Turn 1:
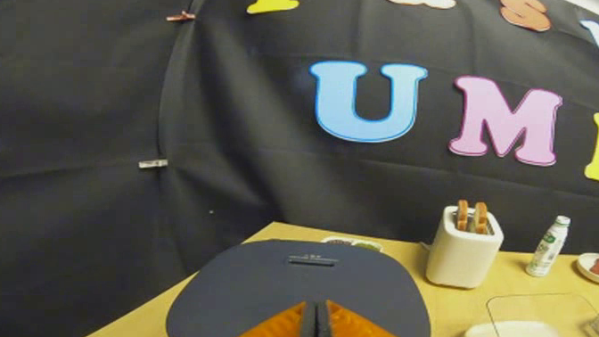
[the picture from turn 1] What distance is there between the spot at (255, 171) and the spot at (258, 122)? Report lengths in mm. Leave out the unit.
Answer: 189
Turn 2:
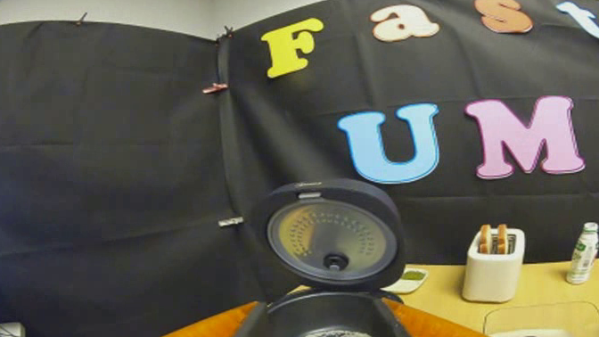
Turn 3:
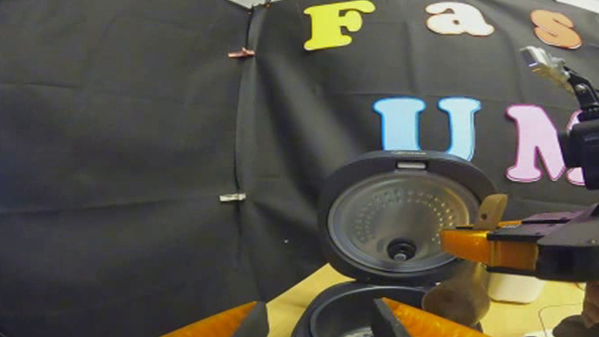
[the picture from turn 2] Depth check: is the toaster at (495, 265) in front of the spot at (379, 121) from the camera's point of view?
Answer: Yes
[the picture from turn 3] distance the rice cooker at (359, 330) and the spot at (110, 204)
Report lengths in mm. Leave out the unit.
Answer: 778
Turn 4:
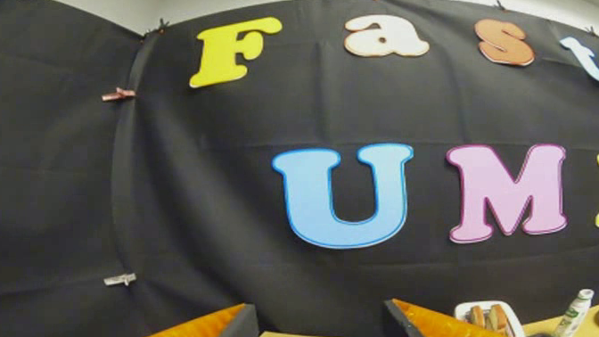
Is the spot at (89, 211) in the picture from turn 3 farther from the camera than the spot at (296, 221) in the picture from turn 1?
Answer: No
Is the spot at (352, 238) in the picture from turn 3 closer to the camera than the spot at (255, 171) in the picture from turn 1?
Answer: Yes
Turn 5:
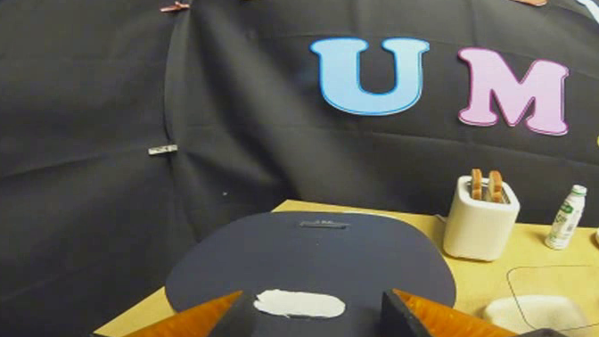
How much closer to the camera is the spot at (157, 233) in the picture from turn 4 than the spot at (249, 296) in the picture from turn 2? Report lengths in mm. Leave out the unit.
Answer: 432
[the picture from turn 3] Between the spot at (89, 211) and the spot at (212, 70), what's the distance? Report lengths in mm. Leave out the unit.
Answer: 724
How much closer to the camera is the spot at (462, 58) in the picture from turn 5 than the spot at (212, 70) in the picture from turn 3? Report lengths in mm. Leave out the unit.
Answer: 358
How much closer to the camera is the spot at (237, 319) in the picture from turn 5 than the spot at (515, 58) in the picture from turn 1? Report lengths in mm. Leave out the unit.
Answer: 499
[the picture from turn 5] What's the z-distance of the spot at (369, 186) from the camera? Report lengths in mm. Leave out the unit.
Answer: 871
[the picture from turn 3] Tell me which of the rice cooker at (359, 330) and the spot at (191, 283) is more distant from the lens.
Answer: spot at (191, 283)
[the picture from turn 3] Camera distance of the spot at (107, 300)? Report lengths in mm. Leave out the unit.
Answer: 662
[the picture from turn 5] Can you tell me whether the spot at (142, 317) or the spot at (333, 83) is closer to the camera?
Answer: spot at (142, 317)
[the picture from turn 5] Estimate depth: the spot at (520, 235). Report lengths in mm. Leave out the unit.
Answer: 586
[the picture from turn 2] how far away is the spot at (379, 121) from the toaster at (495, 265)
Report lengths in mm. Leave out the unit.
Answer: 622
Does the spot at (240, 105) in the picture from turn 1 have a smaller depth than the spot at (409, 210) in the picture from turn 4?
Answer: No
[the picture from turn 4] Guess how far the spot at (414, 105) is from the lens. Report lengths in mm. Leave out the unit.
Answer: 667
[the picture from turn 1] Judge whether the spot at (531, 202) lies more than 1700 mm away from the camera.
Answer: No
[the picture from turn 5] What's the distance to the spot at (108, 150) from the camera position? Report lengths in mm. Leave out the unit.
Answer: 779
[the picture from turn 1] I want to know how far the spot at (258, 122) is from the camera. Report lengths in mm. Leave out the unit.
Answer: 899
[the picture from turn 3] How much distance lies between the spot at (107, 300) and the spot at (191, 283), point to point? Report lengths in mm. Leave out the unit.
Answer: 353
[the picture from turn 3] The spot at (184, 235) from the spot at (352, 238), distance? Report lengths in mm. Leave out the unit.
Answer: 741
